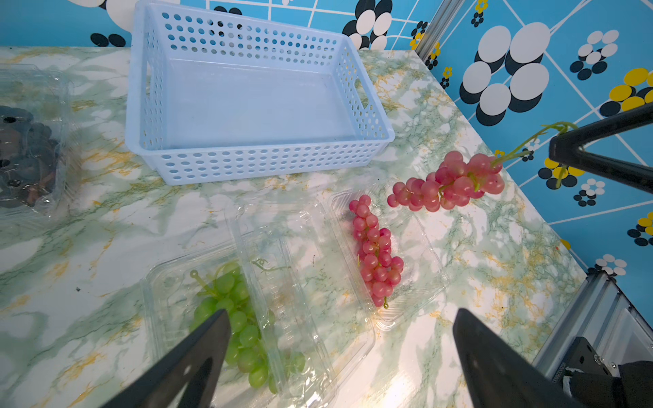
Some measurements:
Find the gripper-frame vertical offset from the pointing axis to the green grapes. Down: 13.8 cm
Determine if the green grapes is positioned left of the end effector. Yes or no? Yes
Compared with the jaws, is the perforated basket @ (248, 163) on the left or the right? Left
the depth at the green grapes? Roughly 23.7 cm
